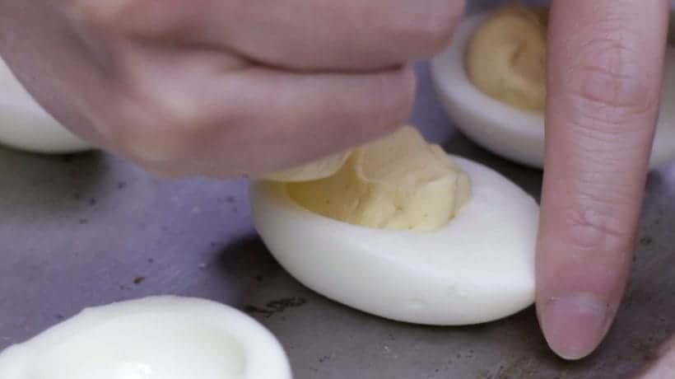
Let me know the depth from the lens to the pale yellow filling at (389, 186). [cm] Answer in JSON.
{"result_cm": 27.3}
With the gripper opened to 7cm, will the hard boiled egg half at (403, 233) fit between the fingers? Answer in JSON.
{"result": true}
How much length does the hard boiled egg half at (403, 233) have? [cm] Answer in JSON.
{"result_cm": 5.3}
